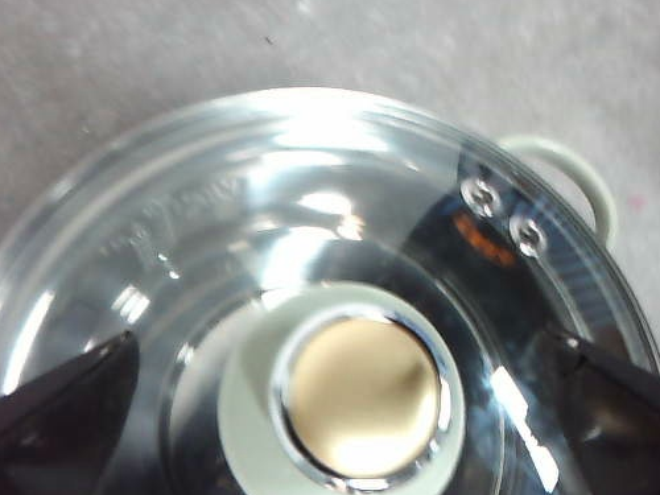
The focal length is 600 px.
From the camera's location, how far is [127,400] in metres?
0.13

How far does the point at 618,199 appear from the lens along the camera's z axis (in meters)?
0.41

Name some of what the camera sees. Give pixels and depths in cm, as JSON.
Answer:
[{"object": "knob", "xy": [351, 404], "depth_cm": 15.1}, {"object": "lid", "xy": [174, 252], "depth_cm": 25.3}]

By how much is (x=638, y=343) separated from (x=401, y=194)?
0.11 metres

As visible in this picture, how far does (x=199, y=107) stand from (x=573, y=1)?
360 millimetres

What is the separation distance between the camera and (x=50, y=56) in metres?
0.39

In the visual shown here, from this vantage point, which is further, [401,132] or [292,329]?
[401,132]

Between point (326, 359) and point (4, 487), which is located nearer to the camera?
point (4, 487)

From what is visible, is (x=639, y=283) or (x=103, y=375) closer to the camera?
(x=103, y=375)

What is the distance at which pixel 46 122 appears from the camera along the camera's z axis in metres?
0.37

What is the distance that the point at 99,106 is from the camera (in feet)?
1.24

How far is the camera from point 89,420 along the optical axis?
0.363ft

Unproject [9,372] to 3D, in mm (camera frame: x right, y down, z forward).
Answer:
(-106, 42, 204)

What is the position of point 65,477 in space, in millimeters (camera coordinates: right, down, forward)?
(-45, 39, 104)

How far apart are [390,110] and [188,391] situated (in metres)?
0.16

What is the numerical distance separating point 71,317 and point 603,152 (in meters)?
0.36

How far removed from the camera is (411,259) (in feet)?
0.99

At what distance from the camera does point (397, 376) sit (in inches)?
6.10
